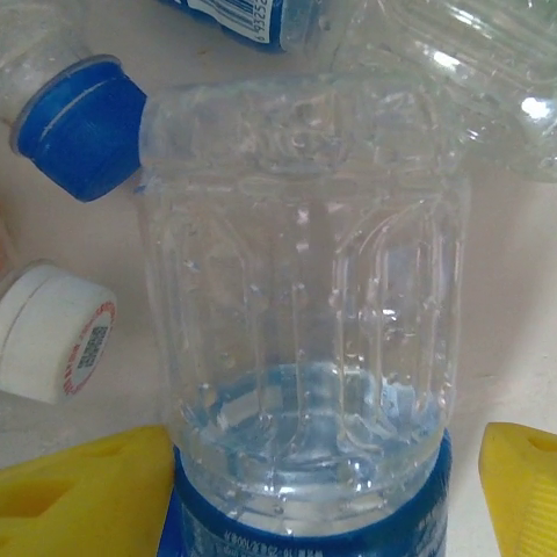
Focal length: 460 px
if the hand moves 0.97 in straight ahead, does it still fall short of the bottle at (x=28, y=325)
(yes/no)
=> no
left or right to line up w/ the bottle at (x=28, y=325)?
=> left
